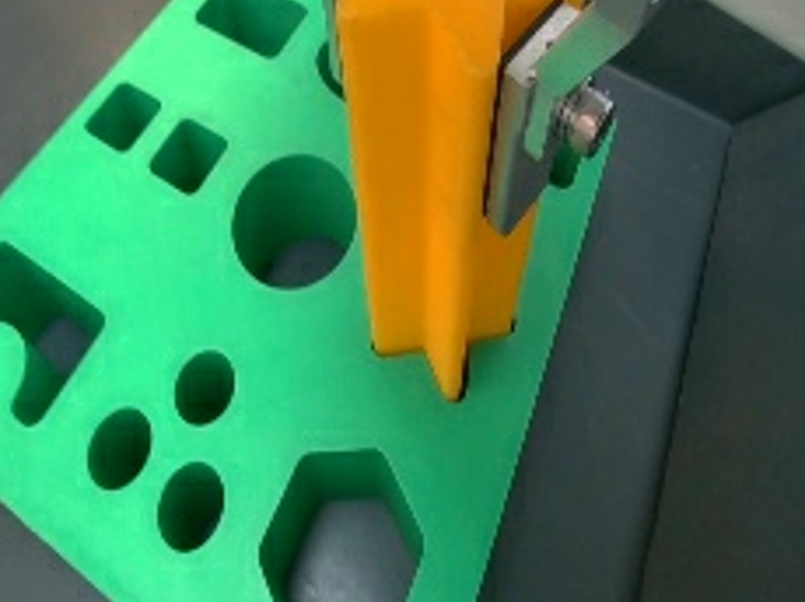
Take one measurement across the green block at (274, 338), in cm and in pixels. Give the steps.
Physical span: about 22.8 cm
Edge pixels: (21, 176), (504, 485)
Apparent span = sqrt((504 - 21)^2 + (485 - 176)^2) = 573 px
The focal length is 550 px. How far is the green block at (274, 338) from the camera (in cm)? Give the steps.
Distance from the camera = focal length * physical span / apparent span = 550 * 22.8 / 573 = 21.9 cm
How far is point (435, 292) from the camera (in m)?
0.179
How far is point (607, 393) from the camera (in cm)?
25.9
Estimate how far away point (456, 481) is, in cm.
19.2
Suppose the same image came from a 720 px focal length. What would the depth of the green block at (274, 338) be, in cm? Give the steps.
Distance from the camera = focal length * physical span / apparent span = 720 * 22.8 / 573 = 28.6 cm
